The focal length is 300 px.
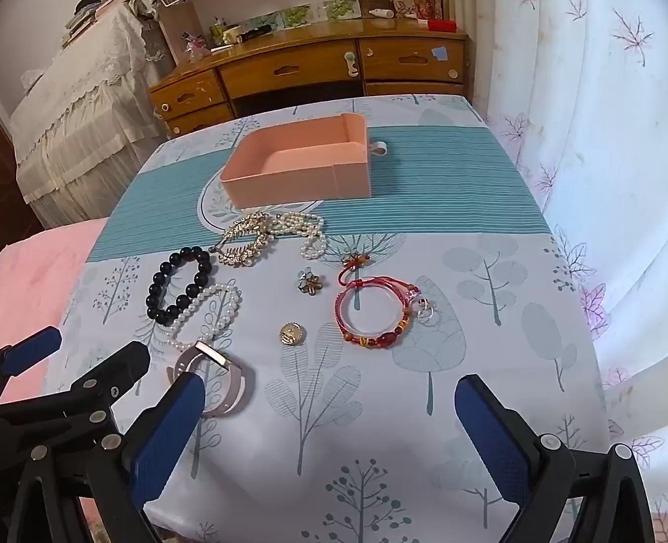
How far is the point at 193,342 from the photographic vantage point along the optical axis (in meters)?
0.254

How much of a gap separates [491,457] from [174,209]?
468mm

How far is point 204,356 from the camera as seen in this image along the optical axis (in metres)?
0.253

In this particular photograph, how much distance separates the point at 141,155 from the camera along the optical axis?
1.074m

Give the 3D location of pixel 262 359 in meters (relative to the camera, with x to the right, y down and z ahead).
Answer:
(-0.061, 0.074, 0.242)

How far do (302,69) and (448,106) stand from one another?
2.083 ft

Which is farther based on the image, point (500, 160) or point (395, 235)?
point (500, 160)

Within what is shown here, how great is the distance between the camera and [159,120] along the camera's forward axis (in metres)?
1.087

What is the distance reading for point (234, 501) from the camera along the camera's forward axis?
0.173m

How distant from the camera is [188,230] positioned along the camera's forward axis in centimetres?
36.7

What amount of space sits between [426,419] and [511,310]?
0.119 meters

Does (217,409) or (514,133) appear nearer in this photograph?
(217,409)

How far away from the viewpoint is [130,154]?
41.73 inches

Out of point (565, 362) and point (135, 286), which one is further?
point (135, 286)

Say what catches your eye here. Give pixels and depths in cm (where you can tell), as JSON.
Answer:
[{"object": "black bead bracelet", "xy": [178, 283]}, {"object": "pink watch band", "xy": [213, 384]}, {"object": "red bead bracelet", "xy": [377, 312]}, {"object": "gold round charm", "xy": [290, 334], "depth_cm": 24.8}, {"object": "empty pink box", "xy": [301, 165]}]

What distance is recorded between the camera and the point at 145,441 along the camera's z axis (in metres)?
0.059

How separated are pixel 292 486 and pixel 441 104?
588mm

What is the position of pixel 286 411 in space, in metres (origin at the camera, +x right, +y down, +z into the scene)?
(-0.036, 0.107, 0.214)
